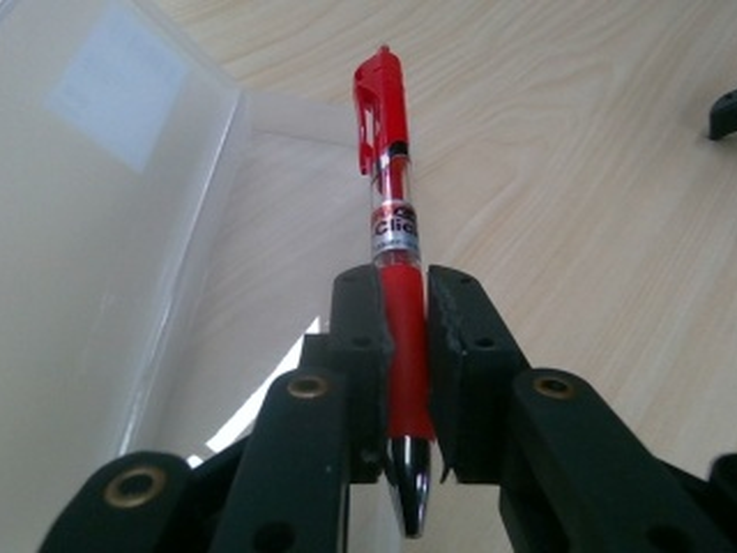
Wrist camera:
<question>Range to the pen @ (394, 208)? Roughly is fine.</question>
<answer>12 centimetres.</answer>
<question>Range to the surface at (535, 250)? Roughly is fine.</question>
<answer>21 centimetres.</answer>
<question>Range to the surface at (652, 344)? Roughly is fine.</question>
<answer>20 centimetres.</answer>
<question>Range to the surface at (671, 367)? Roughly is fine.</question>
<answer>19 centimetres.</answer>
<question>Range to the surface at (35, 422)? Roughly is fine.</question>
<answer>14 centimetres.</answer>
